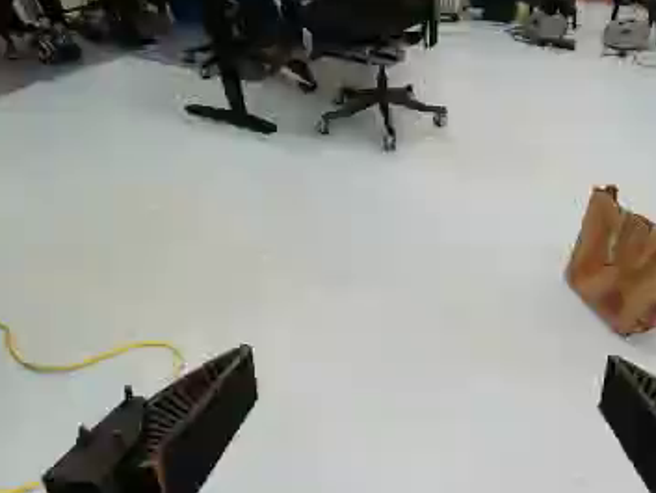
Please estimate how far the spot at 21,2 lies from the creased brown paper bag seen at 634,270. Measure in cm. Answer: 414.4
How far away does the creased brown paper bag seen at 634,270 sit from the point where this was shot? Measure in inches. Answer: 42.7
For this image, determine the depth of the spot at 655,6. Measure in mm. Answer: 3133
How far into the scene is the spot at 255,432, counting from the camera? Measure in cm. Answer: 109.1
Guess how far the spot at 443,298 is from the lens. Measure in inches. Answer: 53.4
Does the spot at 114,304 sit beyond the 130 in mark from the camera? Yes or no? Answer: No
